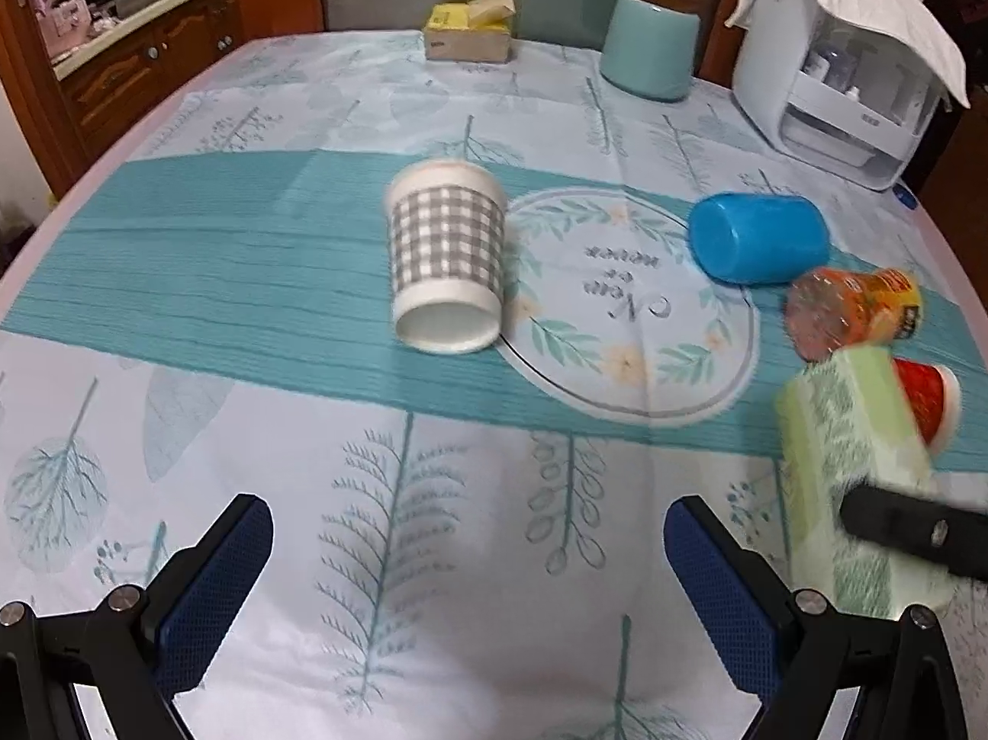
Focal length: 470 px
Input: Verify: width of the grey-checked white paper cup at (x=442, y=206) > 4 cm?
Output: yep
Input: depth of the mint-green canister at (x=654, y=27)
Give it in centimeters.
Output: roughly 38.5 cm
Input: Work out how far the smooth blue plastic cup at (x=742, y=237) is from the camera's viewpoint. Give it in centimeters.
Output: roughly 25.7 cm
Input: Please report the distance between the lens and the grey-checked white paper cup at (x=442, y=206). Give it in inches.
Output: roughly 8.8 in
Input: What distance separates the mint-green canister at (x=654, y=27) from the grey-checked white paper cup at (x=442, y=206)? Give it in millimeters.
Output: roughly 403 mm
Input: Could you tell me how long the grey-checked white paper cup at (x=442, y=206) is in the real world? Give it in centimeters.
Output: roughly 10.3 cm
